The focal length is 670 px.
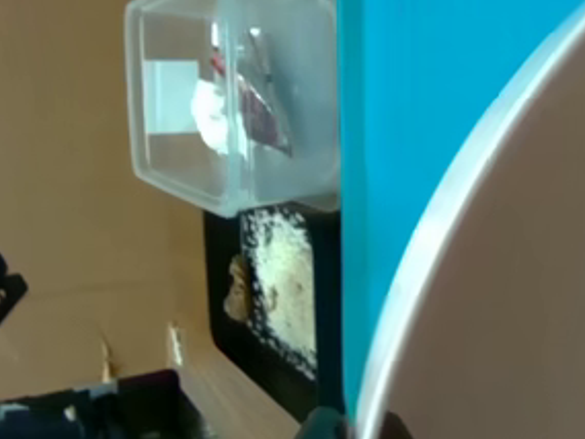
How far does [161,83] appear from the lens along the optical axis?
74.0cm

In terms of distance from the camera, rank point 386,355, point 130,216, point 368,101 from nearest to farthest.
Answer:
point 386,355 < point 368,101 < point 130,216

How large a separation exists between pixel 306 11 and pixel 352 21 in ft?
0.137

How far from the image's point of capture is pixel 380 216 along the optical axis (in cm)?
49.3

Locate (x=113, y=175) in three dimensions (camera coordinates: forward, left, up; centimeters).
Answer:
(101.9, 26.3, 6.6)

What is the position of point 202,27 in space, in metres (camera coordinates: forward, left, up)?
(0.743, 0.098, 0.213)

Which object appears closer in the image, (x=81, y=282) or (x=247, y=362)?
(x=247, y=362)

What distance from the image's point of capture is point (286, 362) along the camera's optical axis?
0.688 meters

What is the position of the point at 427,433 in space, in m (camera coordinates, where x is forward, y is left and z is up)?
(0.104, -0.021, -0.034)

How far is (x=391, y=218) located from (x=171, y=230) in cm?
62.7

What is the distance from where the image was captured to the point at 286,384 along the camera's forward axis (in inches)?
25.78

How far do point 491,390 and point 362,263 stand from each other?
0.408 m

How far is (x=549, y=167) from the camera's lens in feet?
0.325

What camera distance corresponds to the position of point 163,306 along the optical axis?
3.583 ft

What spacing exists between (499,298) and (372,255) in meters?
0.408

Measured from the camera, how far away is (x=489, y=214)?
9.8 centimetres

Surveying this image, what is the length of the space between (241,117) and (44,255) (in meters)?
0.634

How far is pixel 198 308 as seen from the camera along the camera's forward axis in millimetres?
969

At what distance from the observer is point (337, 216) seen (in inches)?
21.09

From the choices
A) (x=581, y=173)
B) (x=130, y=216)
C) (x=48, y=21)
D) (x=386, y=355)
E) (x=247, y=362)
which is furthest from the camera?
(x=130, y=216)

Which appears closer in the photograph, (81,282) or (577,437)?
(577,437)

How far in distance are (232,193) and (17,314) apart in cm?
64.6

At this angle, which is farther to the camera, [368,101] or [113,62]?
[113,62]
